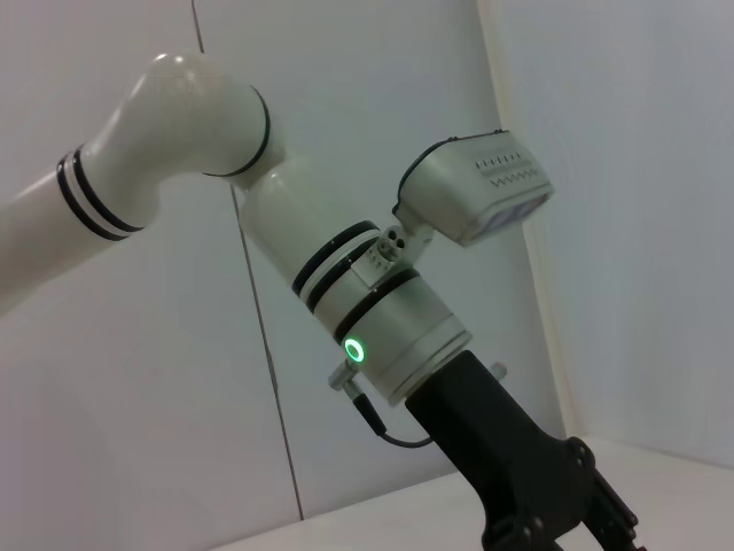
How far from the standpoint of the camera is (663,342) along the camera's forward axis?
0.732 m

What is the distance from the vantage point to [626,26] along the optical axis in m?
0.682

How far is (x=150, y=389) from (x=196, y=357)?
5.7cm

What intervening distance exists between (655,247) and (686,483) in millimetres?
234

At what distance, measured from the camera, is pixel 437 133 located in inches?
33.49

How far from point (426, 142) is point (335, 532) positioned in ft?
1.506

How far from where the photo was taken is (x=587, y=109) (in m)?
0.749

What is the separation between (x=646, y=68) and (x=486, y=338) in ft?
1.202

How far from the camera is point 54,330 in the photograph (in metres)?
0.719

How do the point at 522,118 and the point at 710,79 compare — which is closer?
the point at 710,79

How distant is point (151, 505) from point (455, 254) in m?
0.451

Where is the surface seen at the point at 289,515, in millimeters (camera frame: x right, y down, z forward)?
(-98, 276, 807)

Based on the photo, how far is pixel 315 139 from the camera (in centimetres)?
80.1

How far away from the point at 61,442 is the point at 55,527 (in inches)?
3.45

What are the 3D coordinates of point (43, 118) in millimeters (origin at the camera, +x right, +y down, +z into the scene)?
(-336, -161, 711)

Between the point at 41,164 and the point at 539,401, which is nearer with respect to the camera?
the point at 41,164

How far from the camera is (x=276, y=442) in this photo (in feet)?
2.622

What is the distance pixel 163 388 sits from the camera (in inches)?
29.78

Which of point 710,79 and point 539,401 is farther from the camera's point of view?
point 539,401

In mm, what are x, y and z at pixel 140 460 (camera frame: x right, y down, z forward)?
(-251, 197, 750)

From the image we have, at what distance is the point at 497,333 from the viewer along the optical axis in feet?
2.900
